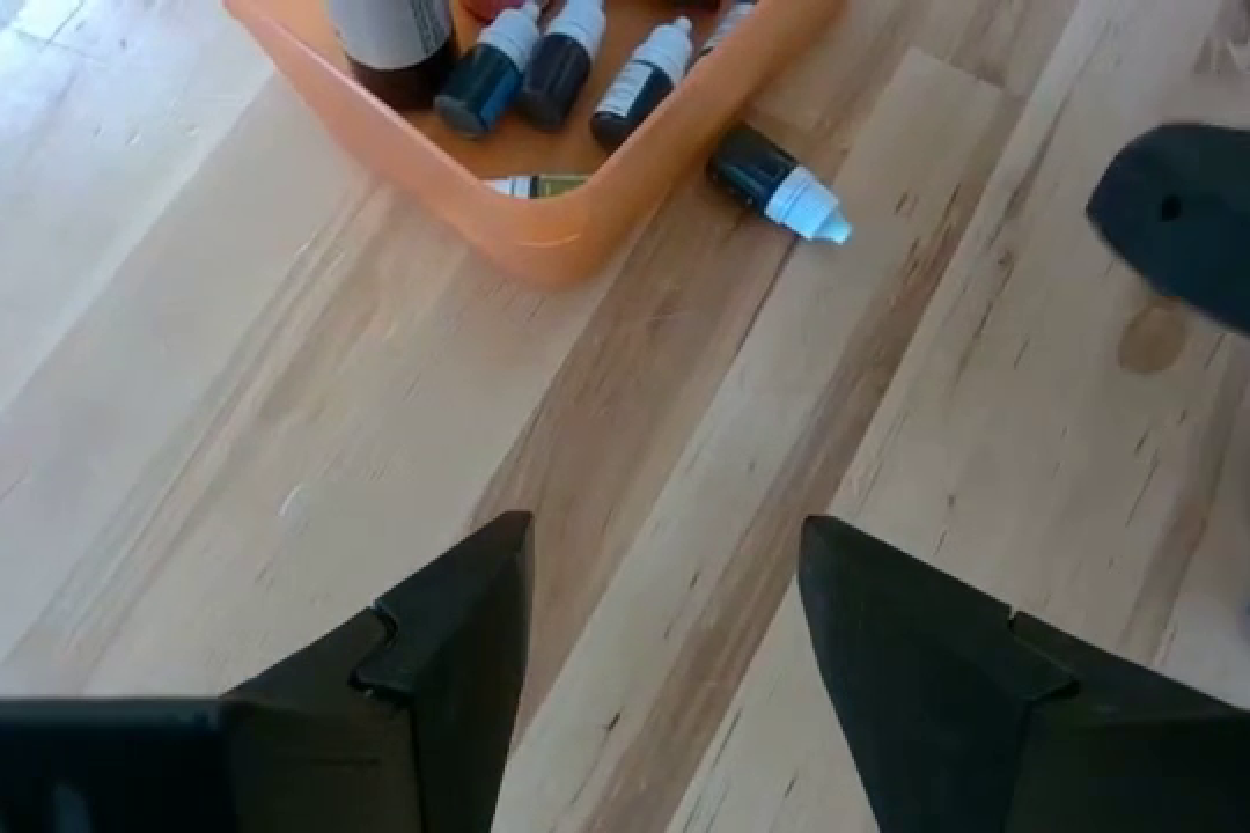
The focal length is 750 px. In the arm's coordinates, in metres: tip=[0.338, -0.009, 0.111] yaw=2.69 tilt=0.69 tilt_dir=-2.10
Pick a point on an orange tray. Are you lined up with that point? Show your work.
Orange tray: at (547, 239)
Where the gripper would land if it went straight down: (627, 616)
Offset right in the picture: about -0.023 m
Offset up in the picture: about 0.088 m
Picture right, in the arm's axes = (cos(yaw), sin(yaw)) = (cos(2.69), sin(2.69)) = (-0.900, 0.436)
Picture up, in the arm's axes = (-sin(yaw), cos(yaw)) = (-0.436, -0.900)
Move = offset right * picture right + offset up * picture up = -0.023 * (-0.900, 0.436) + 0.088 * (-0.436, -0.900) = (-0.018, -0.089) m
Goal = tip + move = (0.338, -0.009) + (-0.018, -0.089) = (0.320, -0.098) m
Distance to move = sqrt((-0.018)^2 + (-0.089)^2) = 0.091 m
Lined up (within 0.02 m)? 0.091 >= 0.02, so no
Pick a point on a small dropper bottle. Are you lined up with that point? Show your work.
Small dropper bottle: at (475, 96)
Where the gripper would land if it went straight down: (627, 616)
Offset right in the picture: about -0.047 m
Offset up in the picture: about 0.149 m
Picture right, in the arm's axes = (cos(yaw), sin(yaw)) = (cos(2.69), sin(2.69)) = (-0.900, 0.436)
Picture up, in the arm's axes = (-sin(yaw), cos(yaw)) = (-0.436, -0.900)
Move = offset right * picture right + offset up * picture up = -0.047 * (-0.900, 0.436) + 0.149 * (-0.436, -0.900) = (-0.023, -0.155) m
Goal = tip + move = (0.338, -0.009) + (-0.023, -0.155) = (0.315, -0.164) m
Distance to move = sqrt((-0.023)^2 + (-0.155)^2) = 0.157 m
Lined up (within 0.02 m)? 0.157 >= 0.02, so no
